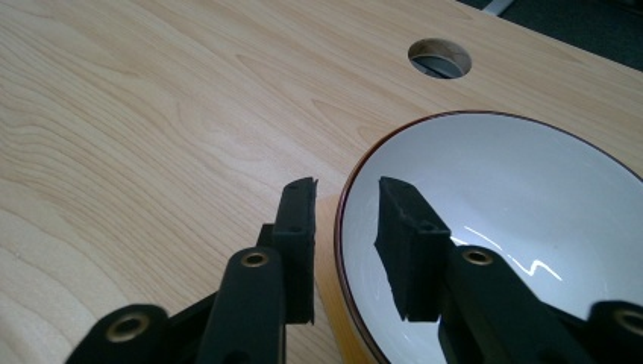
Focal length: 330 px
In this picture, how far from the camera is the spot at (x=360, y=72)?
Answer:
9.7in
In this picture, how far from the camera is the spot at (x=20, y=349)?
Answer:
5.7in
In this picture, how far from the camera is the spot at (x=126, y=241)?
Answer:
6.7in
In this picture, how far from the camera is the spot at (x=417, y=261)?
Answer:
2.9in
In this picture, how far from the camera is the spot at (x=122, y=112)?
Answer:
8.6in
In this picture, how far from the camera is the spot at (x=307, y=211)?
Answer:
3.3in
